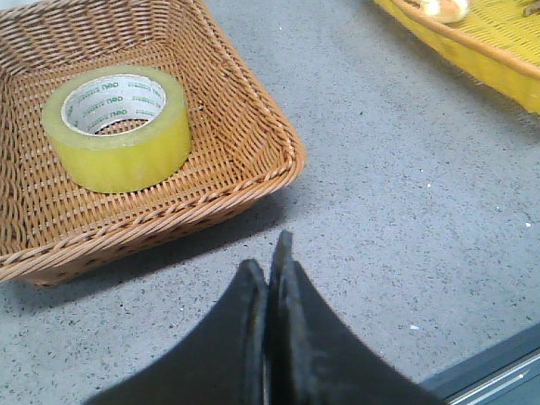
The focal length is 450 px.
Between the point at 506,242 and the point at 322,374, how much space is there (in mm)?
332

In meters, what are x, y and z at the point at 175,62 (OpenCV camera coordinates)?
(-0.103, -0.153, 0.496)

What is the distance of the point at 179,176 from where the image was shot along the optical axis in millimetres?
386

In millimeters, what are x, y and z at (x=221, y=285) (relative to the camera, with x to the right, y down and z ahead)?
(-35, 60, 333)

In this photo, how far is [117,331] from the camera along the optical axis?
0.31 m

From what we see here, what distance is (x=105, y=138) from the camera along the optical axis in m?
0.34

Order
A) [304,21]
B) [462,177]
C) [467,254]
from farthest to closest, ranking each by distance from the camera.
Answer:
[304,21]
[462,177]
[467,254]

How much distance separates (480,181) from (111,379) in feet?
1.07

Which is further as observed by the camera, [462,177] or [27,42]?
[27,42]

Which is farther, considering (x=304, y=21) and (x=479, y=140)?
(x=304, y=21)

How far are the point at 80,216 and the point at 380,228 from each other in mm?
236

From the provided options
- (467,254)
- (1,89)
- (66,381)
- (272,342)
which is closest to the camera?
(272,342)

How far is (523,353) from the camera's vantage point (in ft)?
1.03

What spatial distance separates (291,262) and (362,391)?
0.05 m

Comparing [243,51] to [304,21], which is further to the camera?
[304,21]

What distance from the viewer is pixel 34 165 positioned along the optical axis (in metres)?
0.40

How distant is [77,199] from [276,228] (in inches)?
6.45

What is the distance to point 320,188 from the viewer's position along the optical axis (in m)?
0.39

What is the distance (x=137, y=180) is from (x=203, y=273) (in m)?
0.09

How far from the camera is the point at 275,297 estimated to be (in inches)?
4.19

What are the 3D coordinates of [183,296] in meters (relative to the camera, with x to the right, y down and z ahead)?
(-0.061, 0.067, 0.328)

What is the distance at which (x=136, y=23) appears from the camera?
51.2cm

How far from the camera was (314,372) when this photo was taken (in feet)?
0.22
